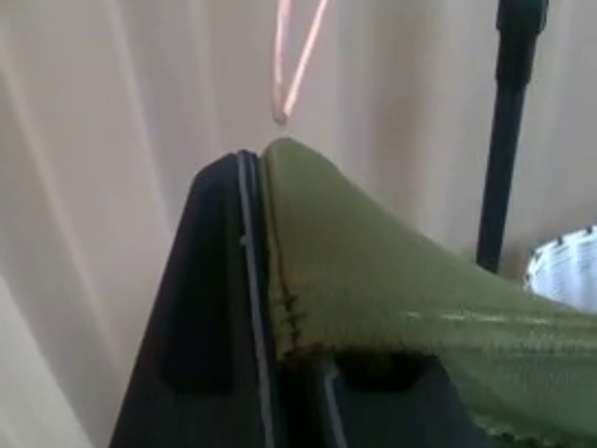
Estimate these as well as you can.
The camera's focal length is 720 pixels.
- Can you tell if pixel (279,7) is closer to the camera than pixel (376,152)?
a: No
b: Yes
- b
- I need to know: is pixel (584,102) nearer the camera than pixel (14,427) is?
a: No
b: Yes
- a
- Depth check: which is nearer the camera, pixel (512,47) or pixel (91,121)?
a: pixel (512,47)
b: pixel (91,121)
- a
